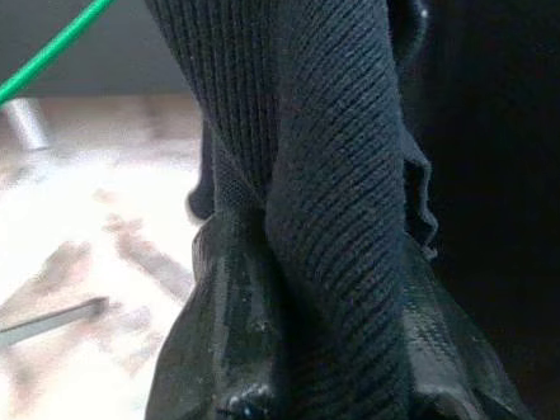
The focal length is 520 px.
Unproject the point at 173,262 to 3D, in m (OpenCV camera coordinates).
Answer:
(-0.200, 0.097, 0.958)

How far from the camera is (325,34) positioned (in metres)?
0.06

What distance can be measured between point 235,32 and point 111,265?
0.95m

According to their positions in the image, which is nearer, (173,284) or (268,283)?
(268,283)

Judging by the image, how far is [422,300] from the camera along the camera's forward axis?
6.4cm

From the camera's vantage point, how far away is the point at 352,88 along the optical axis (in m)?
0.06

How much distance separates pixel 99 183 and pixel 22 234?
0.19 metres

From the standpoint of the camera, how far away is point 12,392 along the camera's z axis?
31.80 inches

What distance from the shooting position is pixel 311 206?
61 millimetres

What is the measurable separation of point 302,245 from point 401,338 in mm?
15

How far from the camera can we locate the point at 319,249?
6.0 centimetres

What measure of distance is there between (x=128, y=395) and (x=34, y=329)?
0.19 m

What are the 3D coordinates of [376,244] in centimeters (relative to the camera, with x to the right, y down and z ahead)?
(1.1, 0.4, 5.9)

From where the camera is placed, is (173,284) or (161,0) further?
(173,284)

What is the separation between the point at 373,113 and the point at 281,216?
0.02 m

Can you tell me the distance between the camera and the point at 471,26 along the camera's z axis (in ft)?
0.92

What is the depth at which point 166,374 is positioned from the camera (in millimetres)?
62

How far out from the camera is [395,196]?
0.06 metres

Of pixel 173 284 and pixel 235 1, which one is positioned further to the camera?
pixel 173 284

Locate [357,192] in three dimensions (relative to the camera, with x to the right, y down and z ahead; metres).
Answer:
(0.009, -0.002, 0.059)
